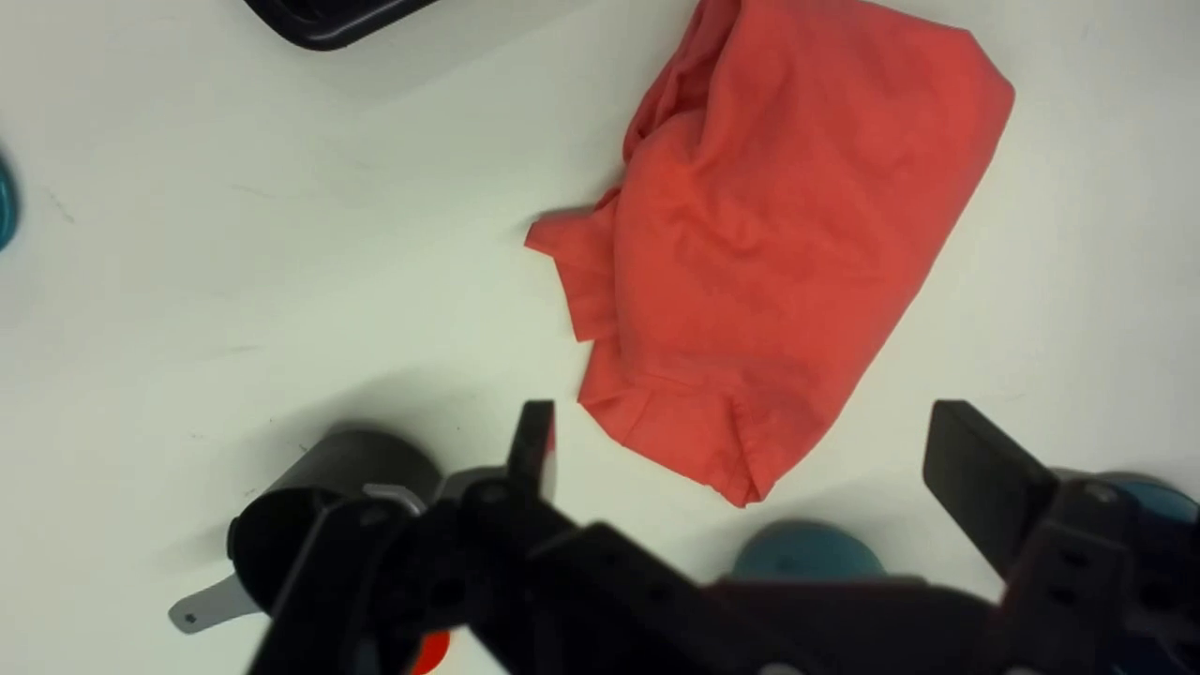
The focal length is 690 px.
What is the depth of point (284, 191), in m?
0.419
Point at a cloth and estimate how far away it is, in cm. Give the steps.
Position in the image: (743, 261)
Opposite edges: (628, 131), (905, 309)
Apparent size = sqrt((905 - 628)^2 + (309 - 131)^2) = 329 px
Actual size: about 17.6 cm
Distance from the camera = focal length * actual size / apparent size = 690 * 17.6 / 329 = 36.9 cm
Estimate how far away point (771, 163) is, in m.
0.342
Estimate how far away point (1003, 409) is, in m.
0.438
